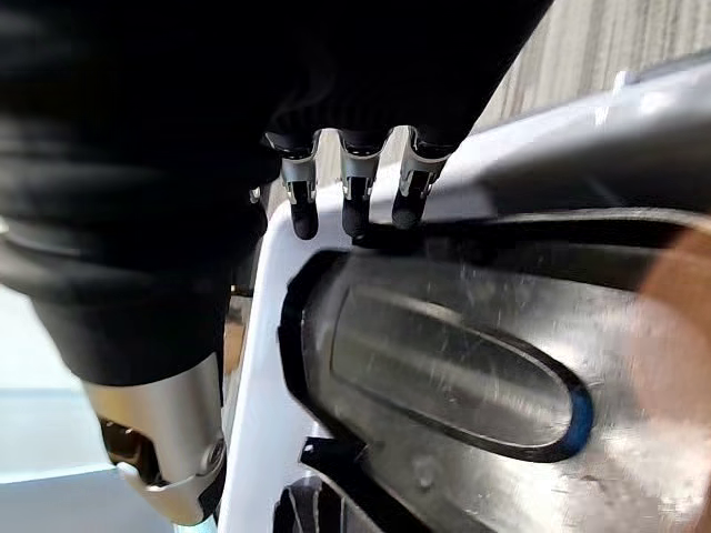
How far does the camera sit from the point at (703, 340)?
Answer: 0.109 meters
How far does the camera sit from the point at (506, 341)?
Answer: 0.162 meters
How far does the camera sit from the point at (670, 197)?
Answer: 0.136 meters
How far does the camera sit from the point at (491, 376)?
Answer: 0.159 meters
How far does the camera sit from the point at (670, 363)?
Answer: 0.120 meters
How far does the camera sit from the point at (510, 480)?
Answer: 0.152 meters
What depth does the camera see the point at (206, 508) at?
Answer: 0.100 meters
